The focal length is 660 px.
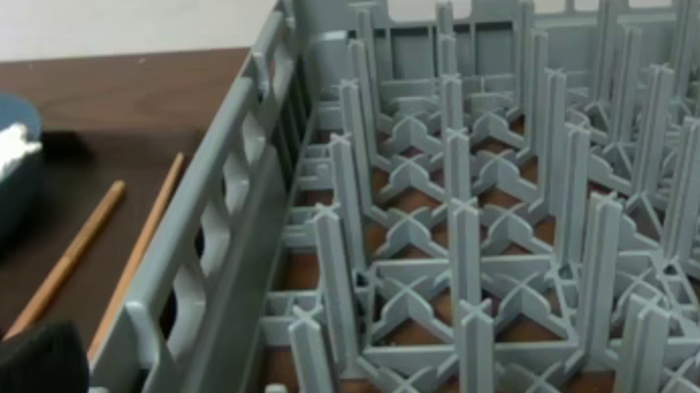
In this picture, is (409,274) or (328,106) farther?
(328,106)

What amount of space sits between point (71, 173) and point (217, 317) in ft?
0.821

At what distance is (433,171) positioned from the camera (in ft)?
1.349

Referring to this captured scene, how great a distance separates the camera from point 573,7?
0.457 m

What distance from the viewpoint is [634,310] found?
0.670ft

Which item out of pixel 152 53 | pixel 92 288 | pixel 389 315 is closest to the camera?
pixel 389 315

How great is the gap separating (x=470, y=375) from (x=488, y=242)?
13.2 cm

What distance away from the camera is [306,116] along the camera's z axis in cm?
45.1

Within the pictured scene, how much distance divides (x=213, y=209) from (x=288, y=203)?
10.7 cm

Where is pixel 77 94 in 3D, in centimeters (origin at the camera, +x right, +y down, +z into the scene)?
(-23.4, -8.9, 57.7)

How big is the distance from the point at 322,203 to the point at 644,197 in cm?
18.6

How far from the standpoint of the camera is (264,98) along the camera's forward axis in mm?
363

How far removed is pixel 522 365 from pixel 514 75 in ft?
0.792

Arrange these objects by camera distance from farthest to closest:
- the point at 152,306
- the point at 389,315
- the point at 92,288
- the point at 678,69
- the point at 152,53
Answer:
the point at 152,53
the point at 678,69
the point at 92,288
the point at 389,315
the point at 152,306

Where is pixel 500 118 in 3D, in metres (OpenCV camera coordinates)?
(0.105, -0.054, 0.448)

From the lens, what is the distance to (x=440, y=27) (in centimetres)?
46.0

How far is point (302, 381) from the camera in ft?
0.733

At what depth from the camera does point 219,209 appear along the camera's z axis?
0.940 ft

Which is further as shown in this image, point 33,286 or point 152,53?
point 152,53

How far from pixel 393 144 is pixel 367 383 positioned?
0.588ft

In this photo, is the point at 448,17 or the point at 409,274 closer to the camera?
the point at 409,274

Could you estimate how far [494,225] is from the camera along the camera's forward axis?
1.145 ft

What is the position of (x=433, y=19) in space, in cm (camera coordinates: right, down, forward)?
(6.1, -12.9, 46.6)
